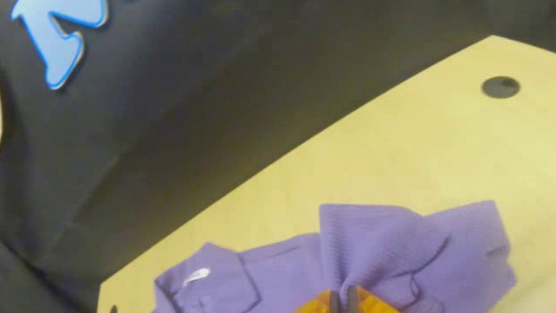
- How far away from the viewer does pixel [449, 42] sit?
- 35.1 cm from the camera.
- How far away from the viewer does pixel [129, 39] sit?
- 30.5 cm from the camera.
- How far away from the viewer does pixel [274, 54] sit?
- 34.6 cm from the camera.
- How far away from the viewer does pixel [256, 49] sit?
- 34.0 cm from the camera.
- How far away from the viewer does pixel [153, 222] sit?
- 44.2 cm from the camera.
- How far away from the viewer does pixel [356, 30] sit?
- 34.0 cm from the camera.
